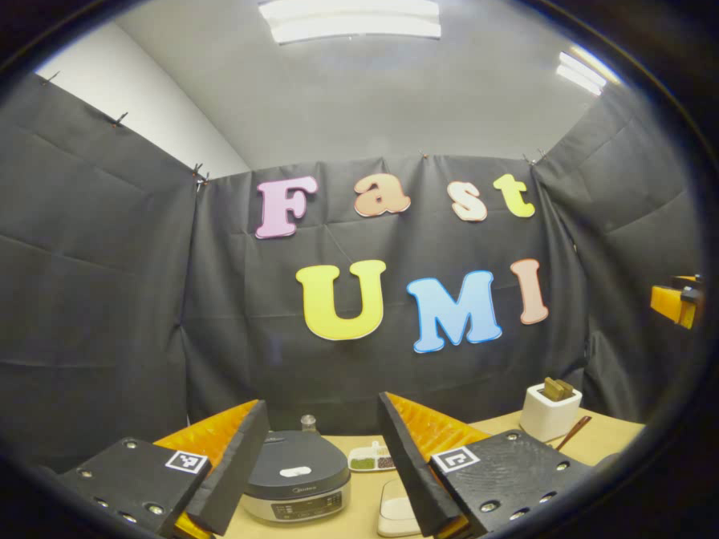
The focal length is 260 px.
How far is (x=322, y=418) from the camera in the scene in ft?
2.914

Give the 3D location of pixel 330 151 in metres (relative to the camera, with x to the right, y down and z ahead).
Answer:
(-0.308, -1.636, 2.802)

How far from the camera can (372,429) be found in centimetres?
88.2

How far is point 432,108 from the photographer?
208.9 cm

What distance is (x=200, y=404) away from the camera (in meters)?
0.854

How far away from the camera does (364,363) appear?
96.4 cm

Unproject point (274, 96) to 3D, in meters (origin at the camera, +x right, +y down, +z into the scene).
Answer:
(-0.824, -2.138, 2.055)

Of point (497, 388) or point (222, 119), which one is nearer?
point (497, 388)

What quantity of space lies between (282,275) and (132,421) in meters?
1.000

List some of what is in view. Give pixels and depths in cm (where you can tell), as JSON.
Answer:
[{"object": "small bottle", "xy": [308, 422], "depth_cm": 61.0}, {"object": "wooden table", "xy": [361, 533]}, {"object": "white container", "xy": [397, 515]}, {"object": "rice cooker", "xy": [297, 487]}, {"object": "black cloth wall", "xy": [72, 301]}]

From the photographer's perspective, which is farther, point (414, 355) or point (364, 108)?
point (364, 108)

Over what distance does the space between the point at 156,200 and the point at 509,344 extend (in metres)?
1.837

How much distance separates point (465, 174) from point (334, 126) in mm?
1910

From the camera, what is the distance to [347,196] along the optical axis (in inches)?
48.95

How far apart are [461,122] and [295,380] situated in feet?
9.694

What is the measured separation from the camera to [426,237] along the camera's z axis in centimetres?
113.7

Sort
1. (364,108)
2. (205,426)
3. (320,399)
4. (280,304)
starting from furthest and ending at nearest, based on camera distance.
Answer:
(364,108) > (280,304) > (320,399) > (205,426)

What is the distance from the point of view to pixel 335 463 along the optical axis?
0.368 m
